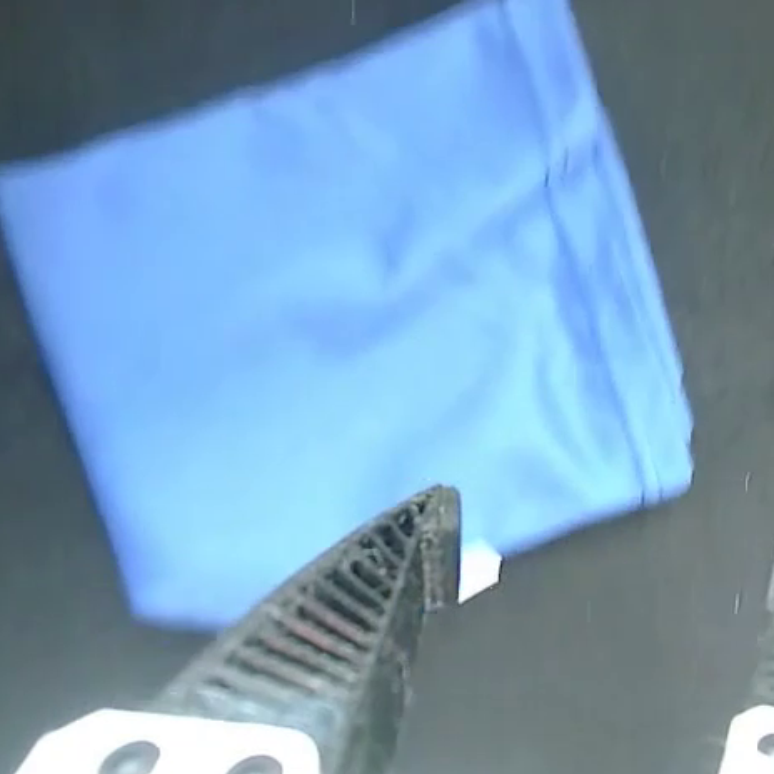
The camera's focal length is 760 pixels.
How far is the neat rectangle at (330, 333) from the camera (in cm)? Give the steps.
True size: about 19.6 cm
Endpoints: (69, 425), (640, 225)
Size in the image = sqrt((640 - 69)^2 + (425 - 225)^2) = 605 px
Depth = focal length * true size / size in the image = 760 * 19.6 / 605 = 24.6 cm
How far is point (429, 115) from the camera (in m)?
0.248
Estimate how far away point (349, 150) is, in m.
0.246
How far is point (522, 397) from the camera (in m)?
0.252
